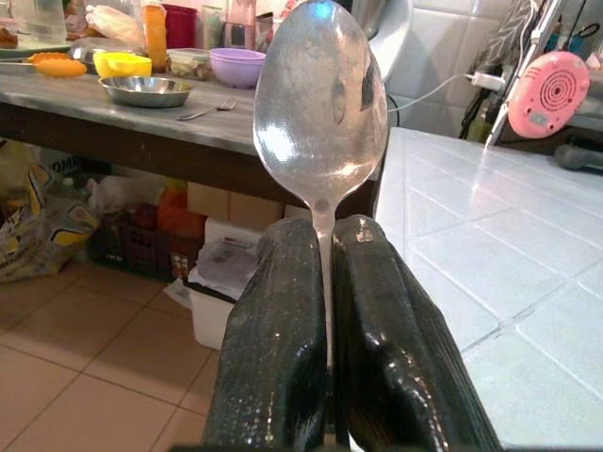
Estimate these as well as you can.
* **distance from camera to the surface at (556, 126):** 72 centimetres
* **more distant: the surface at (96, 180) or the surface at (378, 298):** the surface at (96, 180)
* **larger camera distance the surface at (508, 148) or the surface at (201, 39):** the surface at (201, 39)
